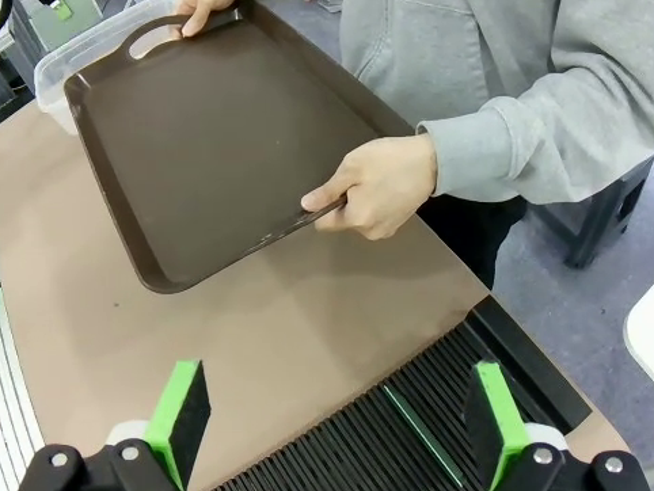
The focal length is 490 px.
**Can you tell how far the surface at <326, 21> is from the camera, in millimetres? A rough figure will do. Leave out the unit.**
2242

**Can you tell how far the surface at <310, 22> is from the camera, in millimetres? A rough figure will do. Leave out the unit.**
2259

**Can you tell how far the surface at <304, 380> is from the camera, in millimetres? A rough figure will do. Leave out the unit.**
553

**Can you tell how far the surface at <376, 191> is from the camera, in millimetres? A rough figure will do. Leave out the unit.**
403

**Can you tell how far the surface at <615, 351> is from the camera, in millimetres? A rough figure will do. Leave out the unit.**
1284

